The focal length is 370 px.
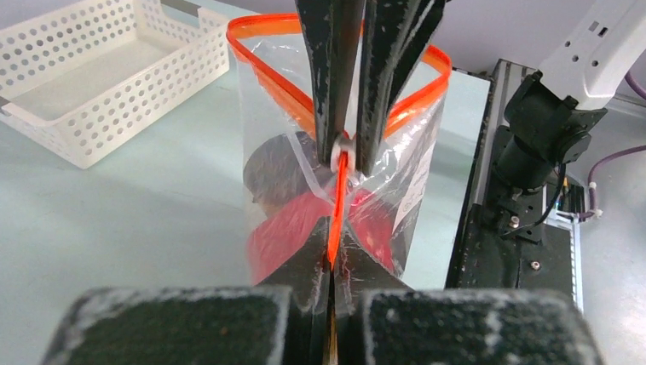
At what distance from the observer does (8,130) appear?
48.5cm

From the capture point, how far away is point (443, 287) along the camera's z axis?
383 mm

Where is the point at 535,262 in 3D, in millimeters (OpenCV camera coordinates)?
(239, 90, 399)

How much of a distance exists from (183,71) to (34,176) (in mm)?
219

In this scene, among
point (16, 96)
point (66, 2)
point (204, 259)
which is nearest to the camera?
point (204, 259)

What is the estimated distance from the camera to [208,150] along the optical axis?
48.5cm

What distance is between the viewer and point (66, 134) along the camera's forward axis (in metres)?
0.403

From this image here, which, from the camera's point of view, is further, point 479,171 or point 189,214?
point 479,171

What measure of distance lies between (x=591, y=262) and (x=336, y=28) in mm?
450

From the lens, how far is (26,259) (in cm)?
37.4

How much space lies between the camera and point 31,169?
44.6 cm

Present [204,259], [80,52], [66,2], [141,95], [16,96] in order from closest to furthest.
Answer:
[204,259], [141,95], [16,96], [80,52], [66,2]

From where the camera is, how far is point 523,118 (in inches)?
15.41

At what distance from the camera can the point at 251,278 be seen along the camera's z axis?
37.5 cm

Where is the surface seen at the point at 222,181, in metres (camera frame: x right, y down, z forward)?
(-0.123, -0.001, 0.453)

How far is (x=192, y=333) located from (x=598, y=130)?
2.347 feet

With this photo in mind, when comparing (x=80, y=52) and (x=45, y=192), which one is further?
(x=80, y=52)

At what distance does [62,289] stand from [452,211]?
42.3 centimetres

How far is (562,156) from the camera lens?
0.375 meters

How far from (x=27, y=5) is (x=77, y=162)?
0.340 metres

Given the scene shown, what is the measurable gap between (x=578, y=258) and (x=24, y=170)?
2.165 feet

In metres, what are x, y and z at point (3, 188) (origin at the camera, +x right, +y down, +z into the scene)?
(-0.360, 0.007, 0.427)

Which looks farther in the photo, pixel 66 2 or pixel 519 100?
pixel 66 2
